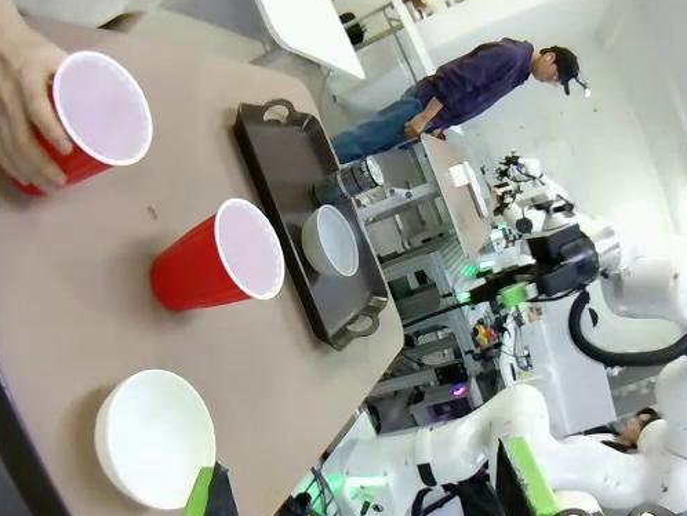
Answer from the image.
Input: Along the viewing direction, how far away is pixel 392,341?
A: 95.6 cm B: 205.4 cm C: 441.4 cm
Output: A
Input: In three-dimensional space, how far apart are pixel 87,453 and pixel 36,43?
A: 15.9 cm B: 33.1 cm
Output: B
Input: How much distance separates the camera from pixel 36,433?
A: 57.1 cm B: 31.6 cm C: 103.0 cm
Output: B
Input: Find the difference in distance from the camera, pixel 265,319 versus pixel 36,43.
A: 31.6 cm B: 45.1 cm C: 15.6 cm D: 22.2 cm
Output: A
Input: Can you tell if pixel 87,453 is more than 22 cm away from the camera?
A: No B: Yes
Output: B
Input: what depth is pixel 211,148 at
A: 36.3 cm B: 65.0 cm C: 11.3 cm D: 20.3 cm
Output: B
Input: how far pixel 65,410 from pixel 265,319
A: 15.5 cm B: 30.8 cm
Output: B
